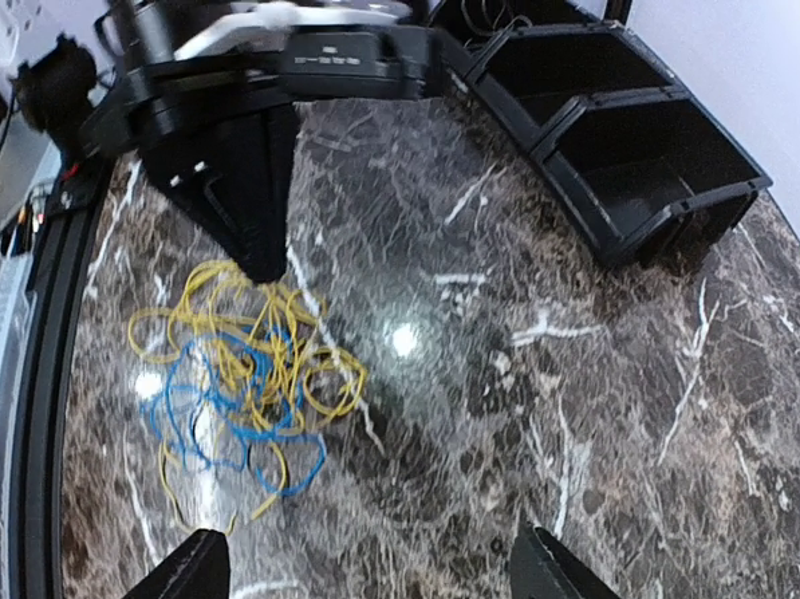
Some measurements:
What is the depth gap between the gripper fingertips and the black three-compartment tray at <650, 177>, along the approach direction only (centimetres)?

33.0 centimetres

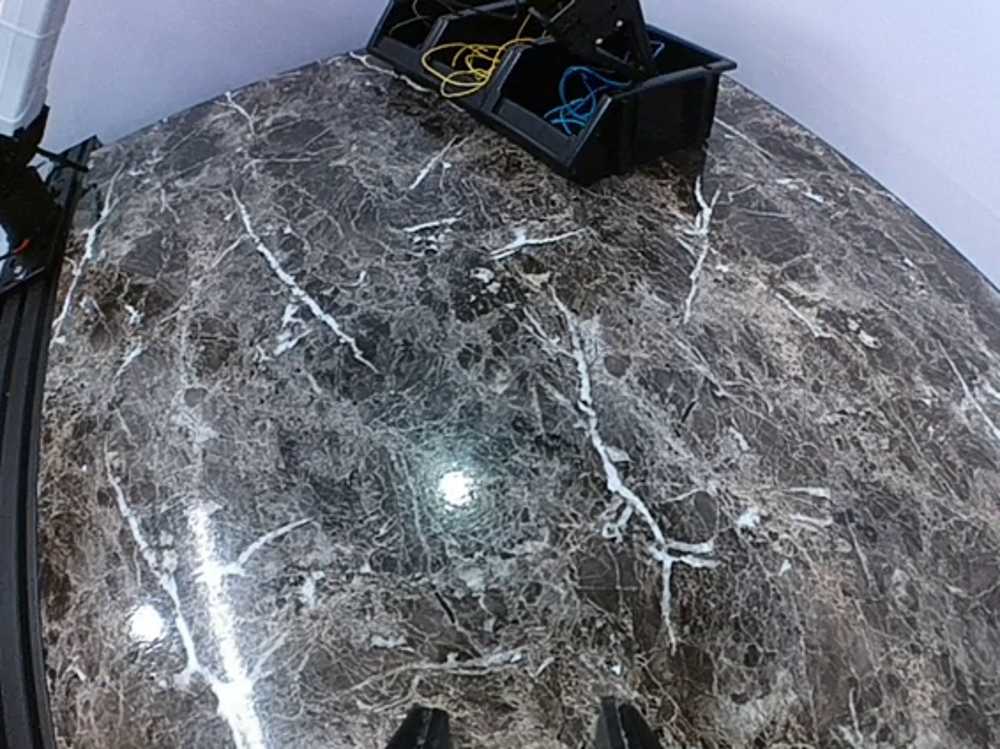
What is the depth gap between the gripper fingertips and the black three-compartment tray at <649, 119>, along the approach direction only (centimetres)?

41.2 centimetres

